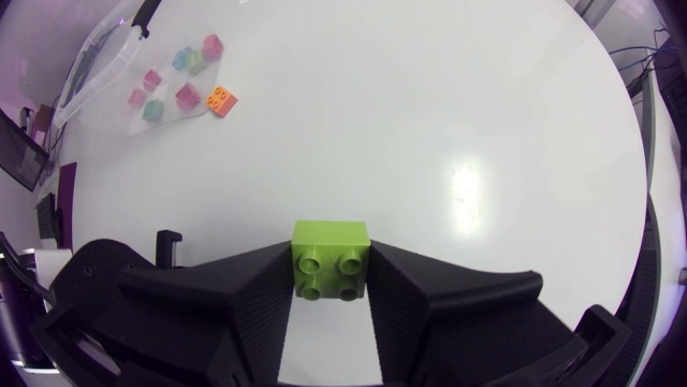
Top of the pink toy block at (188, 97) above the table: 5 centimeters.
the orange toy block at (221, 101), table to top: 2 centimeters.
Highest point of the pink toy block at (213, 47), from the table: 4 centimeters.
